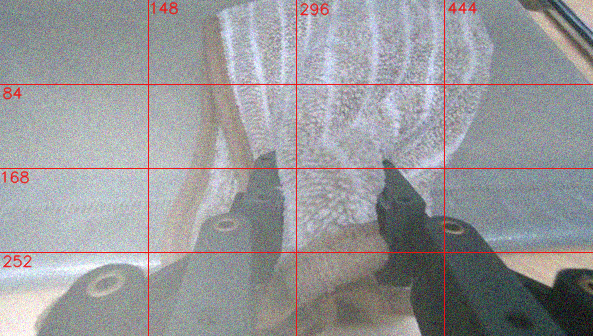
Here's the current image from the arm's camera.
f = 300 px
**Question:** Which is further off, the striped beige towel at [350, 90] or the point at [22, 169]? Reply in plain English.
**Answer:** Of the striped beige towel at [350, 90] and the point at [22, 169], the one with the larger depth is the point at [22, 169].

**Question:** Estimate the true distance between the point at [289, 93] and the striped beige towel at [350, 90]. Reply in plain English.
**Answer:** distance from the point at [289, 93] to the striped beige towel at [350, 90] is roughly 20mm

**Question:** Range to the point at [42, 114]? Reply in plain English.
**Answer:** The camera is separated from the point at [42, 114] by 138mm.

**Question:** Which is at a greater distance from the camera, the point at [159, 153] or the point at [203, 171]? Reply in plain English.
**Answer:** Between the point at [159, 153] and the point at [203, 171], the object deeper in the scene is the point at [159, 153].

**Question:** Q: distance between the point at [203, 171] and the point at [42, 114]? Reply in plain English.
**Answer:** The 3D distance between the point at [203, 171] and the point at [42, 114] comes to 91mm.

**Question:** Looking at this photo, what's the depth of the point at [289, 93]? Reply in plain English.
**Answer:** The point at [289, 93] lies at roughly 103mm from the camera.

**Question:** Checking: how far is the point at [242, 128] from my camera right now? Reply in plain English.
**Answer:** In camera coordinates, the point at [242, 128] has a depth of 116mm.

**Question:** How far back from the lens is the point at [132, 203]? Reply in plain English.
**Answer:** The depth of the point at [132, 203] is 120mm.

